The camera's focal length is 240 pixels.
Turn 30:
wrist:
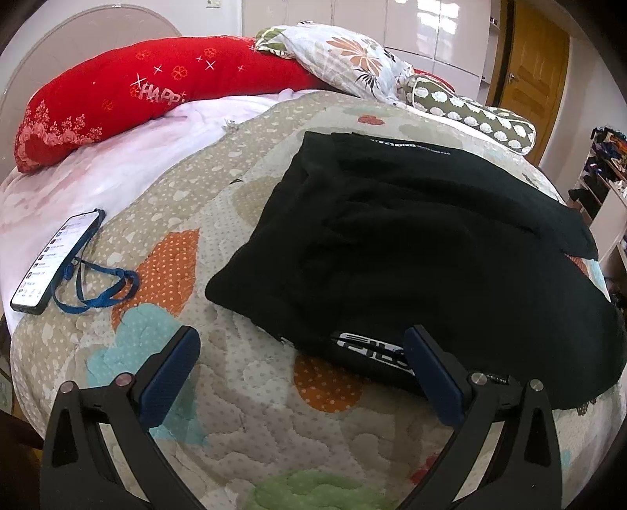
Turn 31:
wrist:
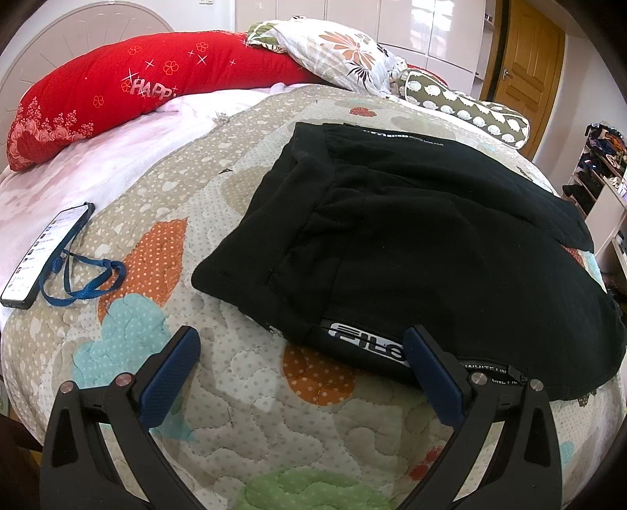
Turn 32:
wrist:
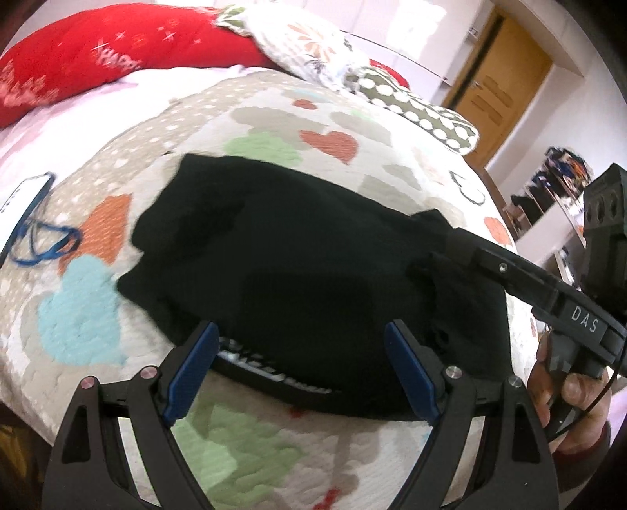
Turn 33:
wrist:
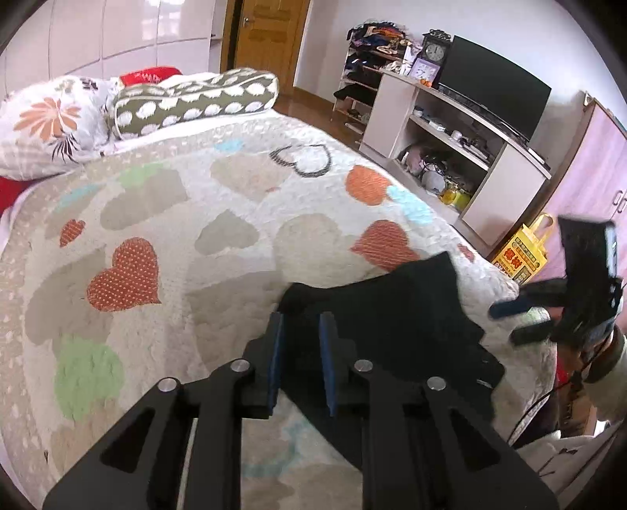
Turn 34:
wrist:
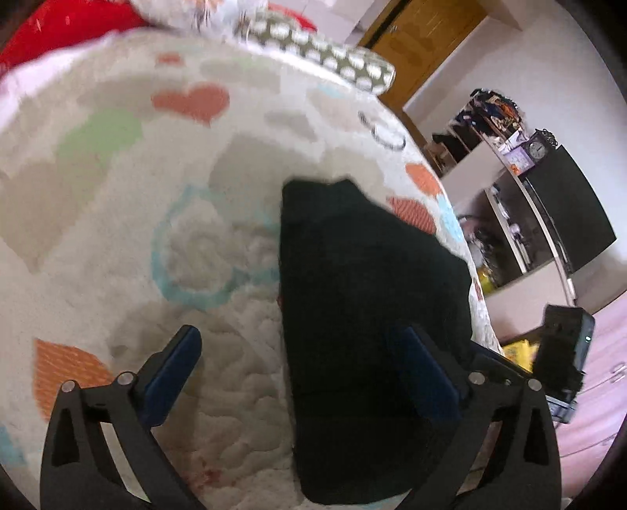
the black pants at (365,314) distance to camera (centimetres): 13.9
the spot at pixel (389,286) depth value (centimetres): 15.2
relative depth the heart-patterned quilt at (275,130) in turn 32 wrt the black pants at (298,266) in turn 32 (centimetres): 14.6
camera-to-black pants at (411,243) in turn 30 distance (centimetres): 15.0
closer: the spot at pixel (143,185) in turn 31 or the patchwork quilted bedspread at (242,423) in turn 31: patchwork quilted bedspread at (242,423) in turn 31
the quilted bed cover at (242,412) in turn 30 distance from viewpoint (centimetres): 9.9
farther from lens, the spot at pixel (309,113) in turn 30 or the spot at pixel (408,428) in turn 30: spot at pixel (309,113) in turn 30
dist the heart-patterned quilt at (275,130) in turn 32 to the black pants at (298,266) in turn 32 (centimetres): 24.3
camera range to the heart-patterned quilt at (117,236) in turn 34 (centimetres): 12.1
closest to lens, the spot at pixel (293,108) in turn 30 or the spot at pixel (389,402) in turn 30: spot at pixel (389,402) in turn 30
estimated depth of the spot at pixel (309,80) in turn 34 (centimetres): 39.2
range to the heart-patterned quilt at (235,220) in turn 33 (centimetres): 27.1
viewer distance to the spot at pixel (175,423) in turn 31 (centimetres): 8.3
